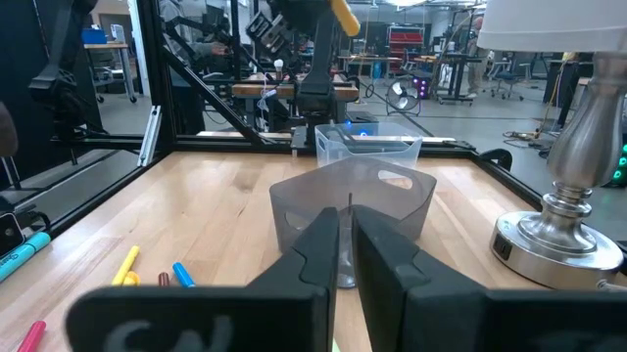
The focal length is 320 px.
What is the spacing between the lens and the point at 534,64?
454.3 centimetres

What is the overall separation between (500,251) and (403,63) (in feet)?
13.802

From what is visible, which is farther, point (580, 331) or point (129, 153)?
point (129, 153)

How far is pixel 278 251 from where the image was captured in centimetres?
40.0

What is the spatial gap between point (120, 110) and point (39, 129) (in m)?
1.151

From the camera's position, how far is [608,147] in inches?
12.59

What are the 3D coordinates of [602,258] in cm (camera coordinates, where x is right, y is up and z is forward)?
(31.9, -9.1, 34.4)

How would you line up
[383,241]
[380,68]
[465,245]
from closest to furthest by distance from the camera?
[383,241] < [465,245] < [380,68]

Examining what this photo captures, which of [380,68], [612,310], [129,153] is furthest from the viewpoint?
[380,68]

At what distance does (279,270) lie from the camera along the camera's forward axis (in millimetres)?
65

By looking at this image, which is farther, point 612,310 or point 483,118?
point 483,118

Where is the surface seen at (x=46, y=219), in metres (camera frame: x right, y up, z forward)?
(-0.356, -0.058, 0.417)

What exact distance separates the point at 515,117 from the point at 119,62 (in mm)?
4839

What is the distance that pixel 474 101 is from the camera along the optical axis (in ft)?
15.653

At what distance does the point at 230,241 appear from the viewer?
0.420 m

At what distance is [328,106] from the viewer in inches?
27.83

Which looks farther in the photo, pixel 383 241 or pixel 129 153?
pixel 129 153

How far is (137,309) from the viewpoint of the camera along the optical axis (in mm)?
35

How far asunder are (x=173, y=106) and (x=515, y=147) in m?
3.201

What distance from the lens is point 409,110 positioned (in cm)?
402.6

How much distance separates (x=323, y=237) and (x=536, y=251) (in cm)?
38.1

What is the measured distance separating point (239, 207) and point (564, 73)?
163.01 inches

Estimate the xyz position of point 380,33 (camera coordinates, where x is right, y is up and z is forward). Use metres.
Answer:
(0.879, 1.857, 4.088)
